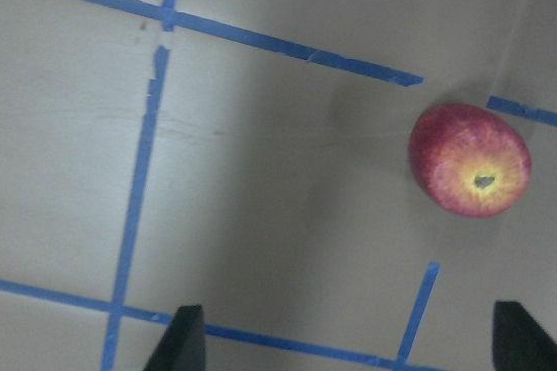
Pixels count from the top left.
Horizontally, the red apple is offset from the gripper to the right.
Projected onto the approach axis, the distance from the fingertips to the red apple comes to 142 mm.
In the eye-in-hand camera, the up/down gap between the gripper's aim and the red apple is 30 mm up.
